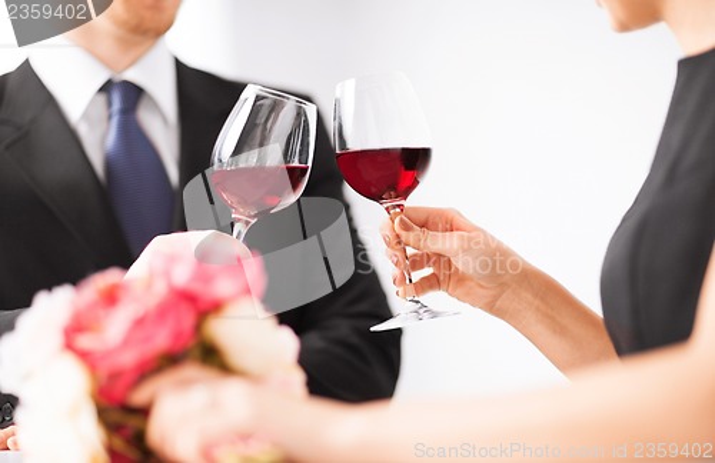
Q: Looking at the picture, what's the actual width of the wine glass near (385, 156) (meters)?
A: 0.082 m.
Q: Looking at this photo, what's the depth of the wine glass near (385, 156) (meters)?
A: 1.154 m.
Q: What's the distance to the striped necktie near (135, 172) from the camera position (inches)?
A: 58.5 in.
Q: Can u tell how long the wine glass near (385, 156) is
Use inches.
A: 8.6 in.
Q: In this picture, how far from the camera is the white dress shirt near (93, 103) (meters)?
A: 1.491 m.
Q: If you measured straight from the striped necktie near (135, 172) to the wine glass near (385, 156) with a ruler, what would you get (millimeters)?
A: 430 mm.
